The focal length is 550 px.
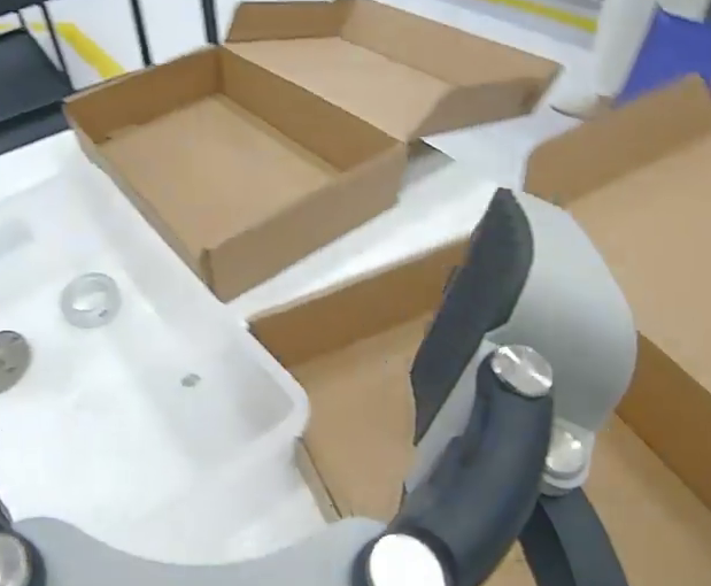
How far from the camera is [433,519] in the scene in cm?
7.4

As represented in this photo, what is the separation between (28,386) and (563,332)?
41.1 centimetres

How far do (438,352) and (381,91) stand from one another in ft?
1.857

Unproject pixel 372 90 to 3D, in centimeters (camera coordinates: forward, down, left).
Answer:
(62.3, -22.1, -2.0)

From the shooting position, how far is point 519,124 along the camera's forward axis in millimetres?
626

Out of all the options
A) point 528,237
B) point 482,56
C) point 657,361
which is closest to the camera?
point 528,237

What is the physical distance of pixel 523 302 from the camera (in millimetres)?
89

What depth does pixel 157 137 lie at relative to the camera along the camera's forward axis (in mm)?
602

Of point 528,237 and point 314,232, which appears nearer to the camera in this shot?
point 528,237

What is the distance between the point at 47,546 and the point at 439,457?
0.161 ft

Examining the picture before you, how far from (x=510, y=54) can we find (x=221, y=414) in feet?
1.579

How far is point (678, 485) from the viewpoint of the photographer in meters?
0.381

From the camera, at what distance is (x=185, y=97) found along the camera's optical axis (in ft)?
2.135

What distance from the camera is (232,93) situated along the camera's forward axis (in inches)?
26.05

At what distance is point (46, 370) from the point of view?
397mm

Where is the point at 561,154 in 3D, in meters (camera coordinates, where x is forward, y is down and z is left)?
(0.418, -0.094, -0.143)

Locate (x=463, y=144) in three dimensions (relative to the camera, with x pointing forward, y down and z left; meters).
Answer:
(0.591, -0.146, -0.109)

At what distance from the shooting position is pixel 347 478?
363 millimetres

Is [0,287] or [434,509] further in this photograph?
[0,287]

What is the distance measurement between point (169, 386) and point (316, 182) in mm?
250

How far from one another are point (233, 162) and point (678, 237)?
387mm

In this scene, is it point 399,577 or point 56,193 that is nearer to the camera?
point 399,577

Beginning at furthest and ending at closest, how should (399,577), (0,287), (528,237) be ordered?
(0,287), (528,237), (399,577)
